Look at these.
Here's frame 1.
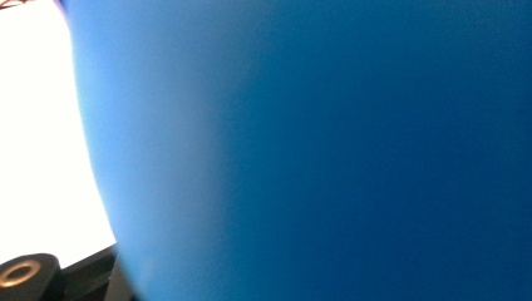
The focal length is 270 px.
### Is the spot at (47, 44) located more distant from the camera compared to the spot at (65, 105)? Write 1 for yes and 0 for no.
1

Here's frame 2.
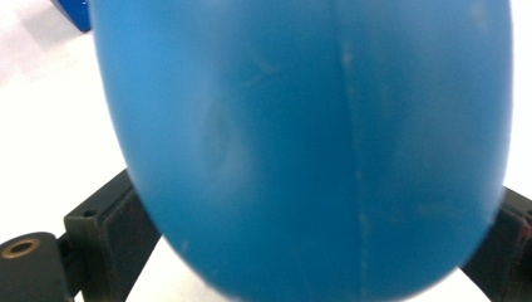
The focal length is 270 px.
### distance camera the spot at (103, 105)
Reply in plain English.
Measured from the camera, the spot at (103, 105) is 9.8 inches away.

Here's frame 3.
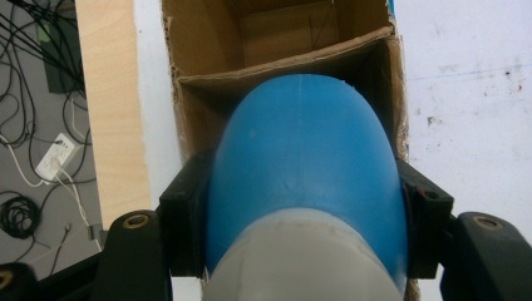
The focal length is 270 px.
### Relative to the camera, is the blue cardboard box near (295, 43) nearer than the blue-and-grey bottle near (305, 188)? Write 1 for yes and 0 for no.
0

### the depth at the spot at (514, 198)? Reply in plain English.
The camera is separated from the spot at (514, 198) by 9.9 inches.

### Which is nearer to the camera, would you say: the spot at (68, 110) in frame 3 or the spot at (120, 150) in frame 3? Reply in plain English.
The spot at (68, 110) in frame 3 and the spot at (120, 150) in frame 3 differ in depth, and the closer of them is the spot at (120, 150) in frame 3.

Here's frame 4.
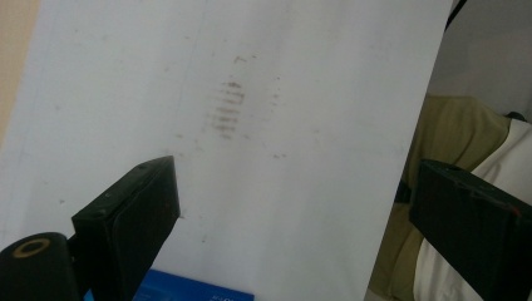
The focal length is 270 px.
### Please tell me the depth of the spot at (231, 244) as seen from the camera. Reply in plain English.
By my estimate, the spot at (231, 244) is 13.8 inches from the camera.

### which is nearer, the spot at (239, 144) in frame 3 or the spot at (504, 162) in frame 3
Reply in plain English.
In the depth comparison of the spot at (239, 144) in frame 3 and the spot at (504, 162) in frame 3, the closer one is the spot at (239, 144) in frame 3.

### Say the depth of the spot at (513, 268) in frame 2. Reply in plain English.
The camera sees the spot at (513, 268) in frame 2 at a depth of 2.5 inches.

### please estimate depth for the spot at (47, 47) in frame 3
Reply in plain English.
Measured from the camera, the spot at (47, 47) in frame 3 is 41.3 inches away.

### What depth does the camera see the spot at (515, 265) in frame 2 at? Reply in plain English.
The estimated depth of the spot at (515, 265) in frame 2 from the camera is 2.5 inches.

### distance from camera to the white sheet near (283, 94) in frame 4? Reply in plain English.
The white sheet near (283, 94) in frame 4 lies at roughly 13.7 inches from the camera.

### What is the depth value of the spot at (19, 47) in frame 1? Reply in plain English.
The range from the camera to the spot at (19, 47) in frame 1 is 13.8 inches.

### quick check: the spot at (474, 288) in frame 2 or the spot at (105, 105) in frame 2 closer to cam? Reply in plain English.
Out of the spot at (474, 288) in frame 2 and the spot at (105, 105) in frame 2, closest to the camera is the spot at (474, 288) in frame 2.

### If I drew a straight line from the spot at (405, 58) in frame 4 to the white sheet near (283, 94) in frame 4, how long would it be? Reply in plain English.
The spot at (405, 58) in frame 4 and the white sheet near (283, 94) in frame 4 are 6.5 inches apart.

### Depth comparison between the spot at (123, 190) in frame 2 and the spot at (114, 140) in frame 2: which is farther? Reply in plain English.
Depth comparison of the spot at (123, 190) in frame 2 and the spot at (114, 140) in frame 2: the farther is the spot at (114, 140) in frame 2.

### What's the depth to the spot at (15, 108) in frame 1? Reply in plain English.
The depth of the spot at (15, 108) in frame 1 is 10.4 inches.

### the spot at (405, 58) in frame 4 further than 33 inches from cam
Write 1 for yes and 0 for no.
0

